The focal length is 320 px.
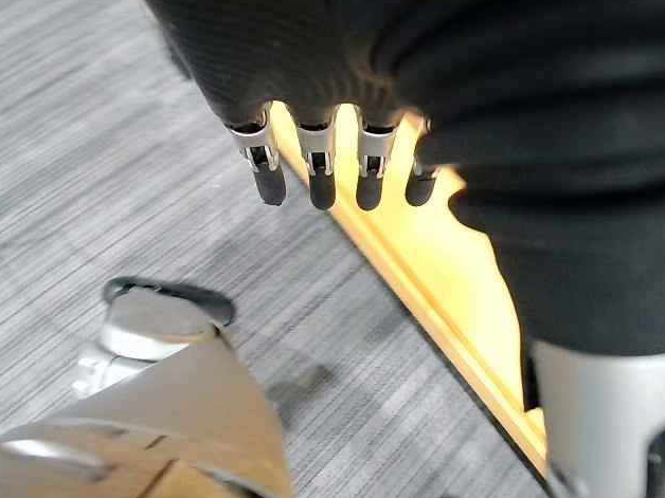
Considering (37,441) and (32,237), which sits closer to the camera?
(37,441)

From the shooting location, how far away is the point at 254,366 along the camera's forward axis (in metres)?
0.527

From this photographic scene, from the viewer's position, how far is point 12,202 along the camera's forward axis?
51.1cm

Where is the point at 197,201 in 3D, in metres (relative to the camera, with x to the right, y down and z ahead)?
(-0.227, -0.080, 0.553)

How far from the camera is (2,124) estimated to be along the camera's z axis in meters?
0.529

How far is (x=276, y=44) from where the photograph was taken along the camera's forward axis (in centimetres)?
6.3

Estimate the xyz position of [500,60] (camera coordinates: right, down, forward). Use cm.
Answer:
(2.5, -2.7, 4.7)

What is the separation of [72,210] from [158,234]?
0.132 metres

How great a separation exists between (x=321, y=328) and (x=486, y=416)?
0.355 metres

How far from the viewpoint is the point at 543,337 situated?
0.212ft

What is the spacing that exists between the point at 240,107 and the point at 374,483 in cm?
63.3

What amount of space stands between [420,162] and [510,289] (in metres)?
0.034

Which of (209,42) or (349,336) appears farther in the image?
(349,336)

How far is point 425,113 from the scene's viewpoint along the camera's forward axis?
63mm

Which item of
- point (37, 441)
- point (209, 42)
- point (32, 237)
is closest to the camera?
point (209, 42)

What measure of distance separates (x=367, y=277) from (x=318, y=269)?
93 mm

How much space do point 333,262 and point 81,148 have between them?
0.452 metres

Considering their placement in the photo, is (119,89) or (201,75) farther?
(119,89)

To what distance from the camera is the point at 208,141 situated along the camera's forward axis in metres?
0.572

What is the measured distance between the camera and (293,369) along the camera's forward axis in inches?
21.16

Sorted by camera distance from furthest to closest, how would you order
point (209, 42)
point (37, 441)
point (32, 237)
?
point (32, 237) → point (37, 441) → point (209, 42)

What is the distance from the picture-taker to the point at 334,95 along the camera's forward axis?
7.8cm

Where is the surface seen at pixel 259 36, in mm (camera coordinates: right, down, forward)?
(-14, -40, 62)
